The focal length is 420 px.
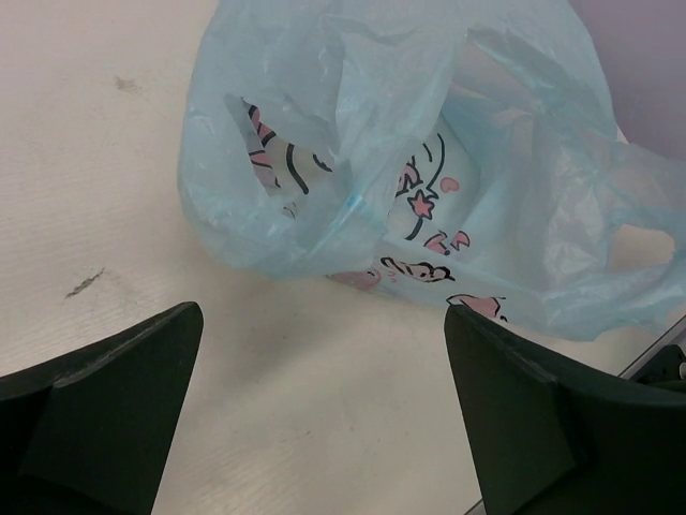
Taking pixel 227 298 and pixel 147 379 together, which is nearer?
pixel 147 379

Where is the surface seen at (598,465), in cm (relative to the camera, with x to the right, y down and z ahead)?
(3.9, 3.0, 6.2)

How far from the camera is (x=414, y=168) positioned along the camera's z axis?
0.400 m

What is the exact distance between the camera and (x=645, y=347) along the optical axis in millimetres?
481

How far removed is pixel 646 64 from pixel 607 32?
74 mm

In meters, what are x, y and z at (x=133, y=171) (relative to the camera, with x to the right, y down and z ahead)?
(-0.161, -0.073, 0.328)

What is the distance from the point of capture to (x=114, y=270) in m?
0.300

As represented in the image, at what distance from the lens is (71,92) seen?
32.8 cm

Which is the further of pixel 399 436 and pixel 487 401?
pixel 399 436

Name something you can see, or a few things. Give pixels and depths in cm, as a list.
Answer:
- bag (429, 161): 41.0 cm

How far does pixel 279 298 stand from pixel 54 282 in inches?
6.20

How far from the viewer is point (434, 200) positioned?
39.7 cm

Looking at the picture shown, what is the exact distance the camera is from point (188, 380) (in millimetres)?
136

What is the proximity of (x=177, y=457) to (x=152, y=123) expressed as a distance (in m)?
0.260

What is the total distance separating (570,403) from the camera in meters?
0.069

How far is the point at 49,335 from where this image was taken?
272 millimetres

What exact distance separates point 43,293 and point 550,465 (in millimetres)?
313

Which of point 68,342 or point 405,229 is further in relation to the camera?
point 405,229
